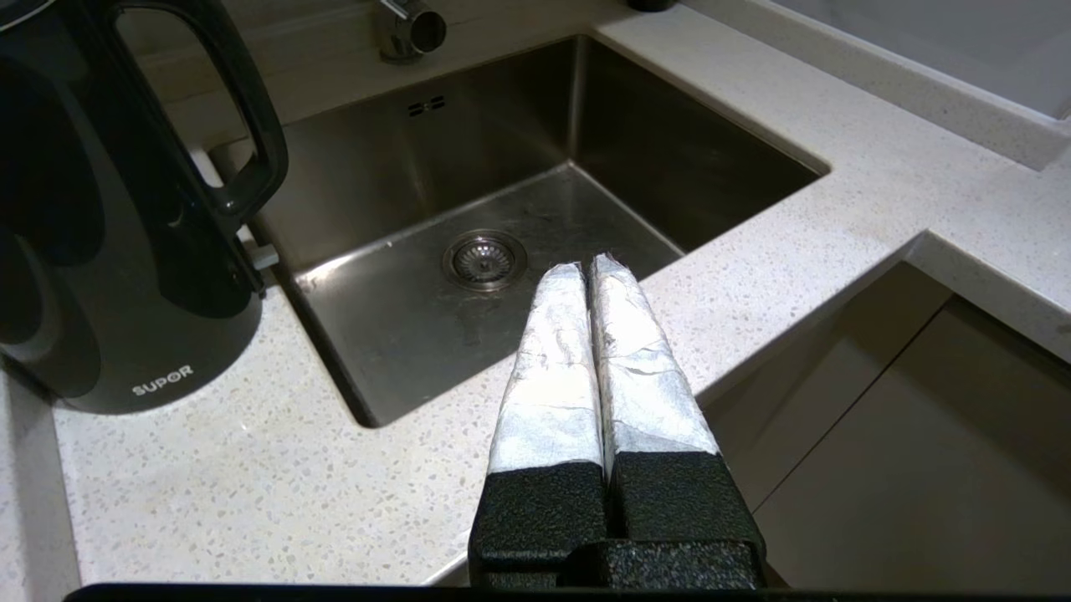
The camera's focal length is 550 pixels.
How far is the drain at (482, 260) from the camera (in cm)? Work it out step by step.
Physical size ≈ 11.3 cm
Opposite edges: (443, 260), (525, 260)
Size in the image = 525 - 443 = 82 px
Depth = focal length * physical size / size in the image = 550 * 11.3 / 82 = 75.8 cm
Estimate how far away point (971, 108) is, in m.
0.559
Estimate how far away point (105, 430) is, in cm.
33.9
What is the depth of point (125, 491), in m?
0.314
